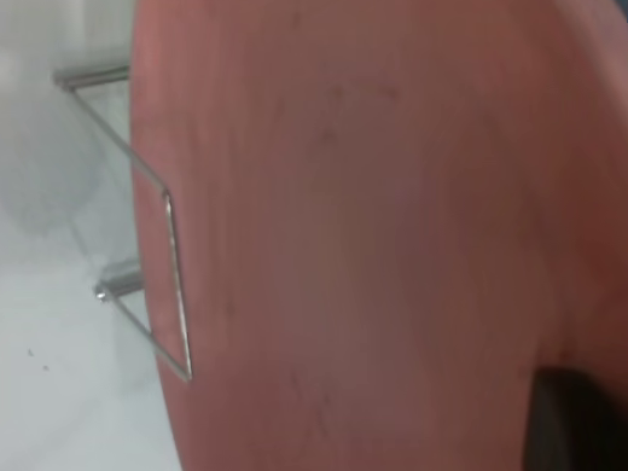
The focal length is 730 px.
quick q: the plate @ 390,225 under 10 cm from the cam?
no
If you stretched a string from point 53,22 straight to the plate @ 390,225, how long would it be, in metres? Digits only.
0.161
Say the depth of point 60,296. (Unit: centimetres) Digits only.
29.6
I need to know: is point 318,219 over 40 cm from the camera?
no
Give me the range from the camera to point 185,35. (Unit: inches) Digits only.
8.9
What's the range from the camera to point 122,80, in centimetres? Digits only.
28.3
